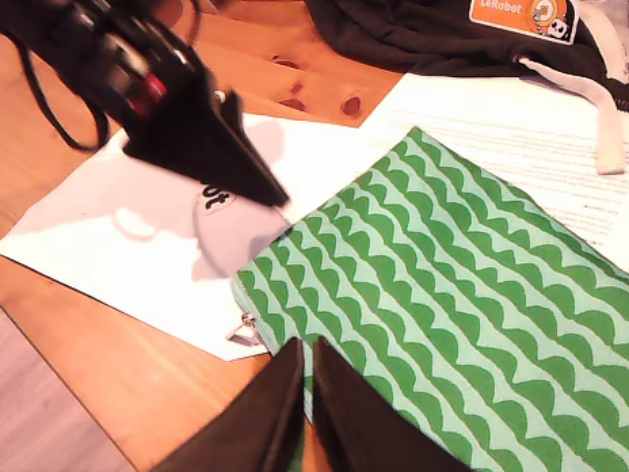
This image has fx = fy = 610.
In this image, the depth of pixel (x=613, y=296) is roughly 10.2 inches.
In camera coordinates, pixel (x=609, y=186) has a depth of 14.7 inches.
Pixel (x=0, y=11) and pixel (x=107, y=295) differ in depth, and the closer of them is pixel (x=0, y=11).
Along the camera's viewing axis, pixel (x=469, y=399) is 10.4 inches out.
